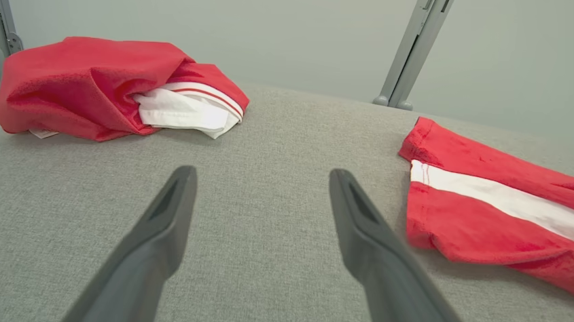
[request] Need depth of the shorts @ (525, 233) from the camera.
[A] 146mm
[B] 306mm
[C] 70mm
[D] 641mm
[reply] [B] 306mm
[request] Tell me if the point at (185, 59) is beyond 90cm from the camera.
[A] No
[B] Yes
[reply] [A] No
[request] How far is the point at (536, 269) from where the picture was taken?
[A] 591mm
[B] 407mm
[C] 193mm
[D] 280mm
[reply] [D] 280mm
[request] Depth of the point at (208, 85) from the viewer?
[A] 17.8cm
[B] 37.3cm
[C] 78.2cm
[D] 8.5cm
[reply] [B] 37.3cm
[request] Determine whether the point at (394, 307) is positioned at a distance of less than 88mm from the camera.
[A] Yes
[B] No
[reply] [A] Yes
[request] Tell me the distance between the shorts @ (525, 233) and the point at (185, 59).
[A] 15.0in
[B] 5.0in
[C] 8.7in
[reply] [A] 15.0in
